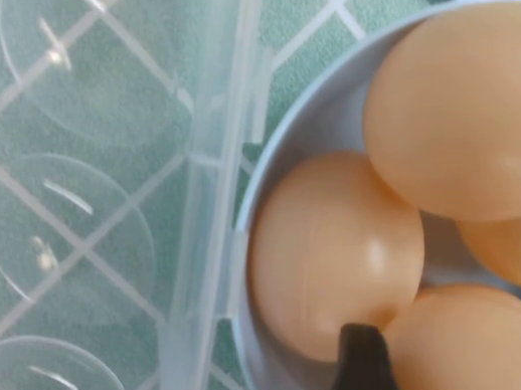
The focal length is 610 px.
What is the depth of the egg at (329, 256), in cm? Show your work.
True size ≈ 3.8 cm
Endpoints: (269, 195), (390, 317)
Size in pixels = √((390 − 269)² + (317 − 195)²) = 172 px
Distance = focal length × true size ÷ size in pixels = 610 × 3.8 ÷ 172 = 13.5 cm
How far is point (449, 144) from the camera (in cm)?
10.8
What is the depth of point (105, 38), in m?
0.16
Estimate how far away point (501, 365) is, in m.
0.11
